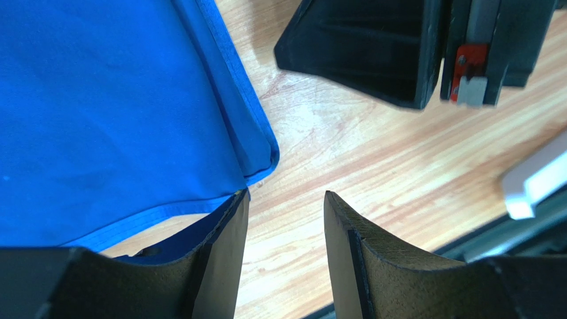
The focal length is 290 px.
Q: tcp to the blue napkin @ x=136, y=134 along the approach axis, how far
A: 38 millimetres
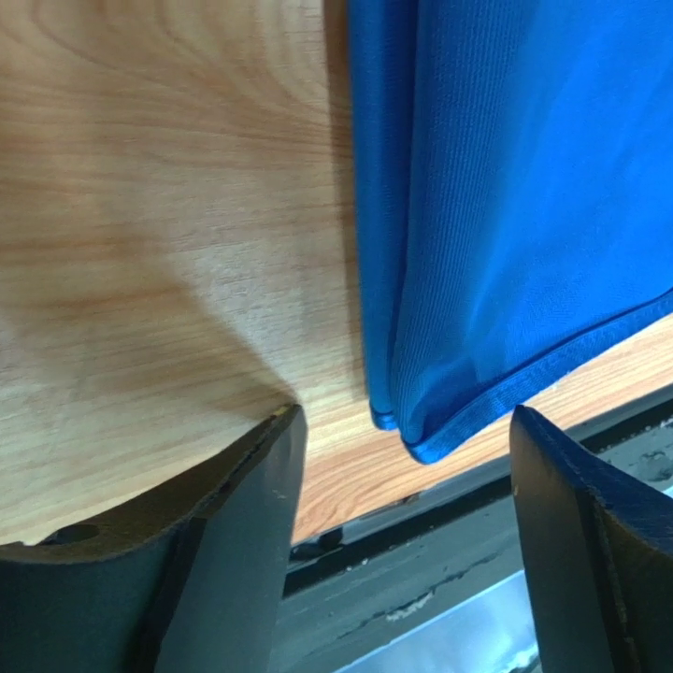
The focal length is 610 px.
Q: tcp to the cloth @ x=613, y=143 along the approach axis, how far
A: 39 millimetres
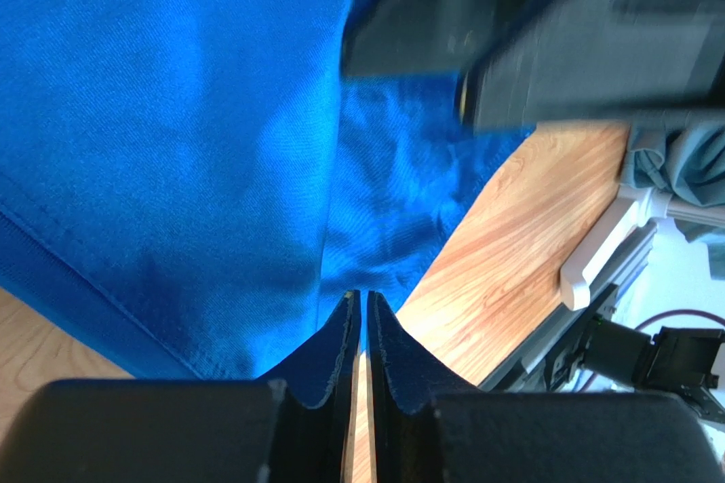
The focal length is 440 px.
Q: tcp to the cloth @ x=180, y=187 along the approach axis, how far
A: 10 millimetres
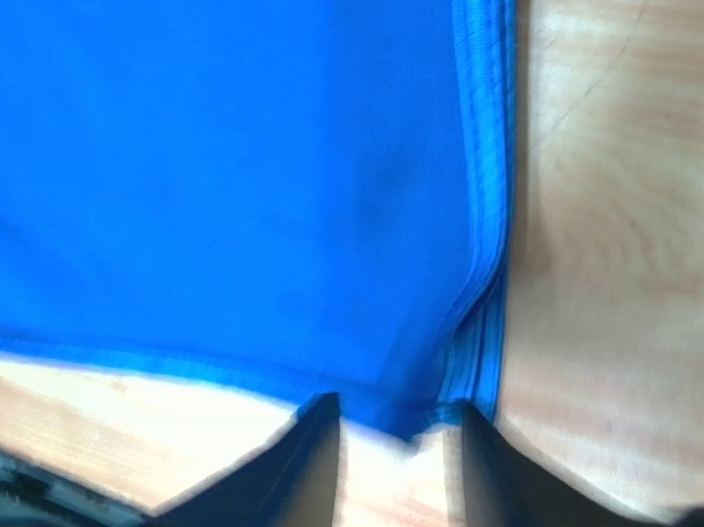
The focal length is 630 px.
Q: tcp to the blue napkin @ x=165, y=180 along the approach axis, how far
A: 60 millimetres
